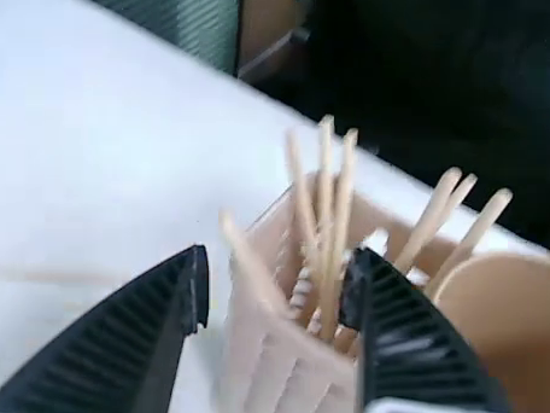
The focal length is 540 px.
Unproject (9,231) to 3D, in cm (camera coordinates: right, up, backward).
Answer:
(-19.0, -1.8, -38.3)

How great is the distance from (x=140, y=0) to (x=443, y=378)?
0.997 metres

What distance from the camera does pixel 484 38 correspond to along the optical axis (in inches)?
20.53

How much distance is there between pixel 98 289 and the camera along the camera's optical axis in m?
0.366

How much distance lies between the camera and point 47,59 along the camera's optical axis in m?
0.502

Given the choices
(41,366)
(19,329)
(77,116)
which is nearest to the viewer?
(41,366)

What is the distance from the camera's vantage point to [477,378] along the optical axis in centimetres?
9.1

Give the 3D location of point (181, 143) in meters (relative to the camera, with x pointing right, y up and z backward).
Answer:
(-0.080, 0.054, -0.460)

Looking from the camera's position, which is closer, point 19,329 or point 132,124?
point 19,329

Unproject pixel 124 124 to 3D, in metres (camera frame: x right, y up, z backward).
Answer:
(-0.130, 0.071, -0.464)

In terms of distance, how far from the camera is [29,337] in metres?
0.338

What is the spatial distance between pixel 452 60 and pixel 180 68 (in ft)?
0.898

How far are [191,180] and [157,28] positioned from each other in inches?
27.70

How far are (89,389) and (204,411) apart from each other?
0.258m

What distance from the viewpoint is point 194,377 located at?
340 millimetres

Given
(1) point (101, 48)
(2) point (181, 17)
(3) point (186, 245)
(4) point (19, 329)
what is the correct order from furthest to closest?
(2) point (181, 17), (1) point (101, 48), (3) point (186, 245), (4) point (19, 329)

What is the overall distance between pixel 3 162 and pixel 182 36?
0.773 metres

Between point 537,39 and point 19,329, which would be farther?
point 537,39

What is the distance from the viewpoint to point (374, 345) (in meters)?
0.098

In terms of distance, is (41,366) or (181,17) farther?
(181,17)

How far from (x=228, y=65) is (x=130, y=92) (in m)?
0.884

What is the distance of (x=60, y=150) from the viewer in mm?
436

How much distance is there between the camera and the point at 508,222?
66.6cm
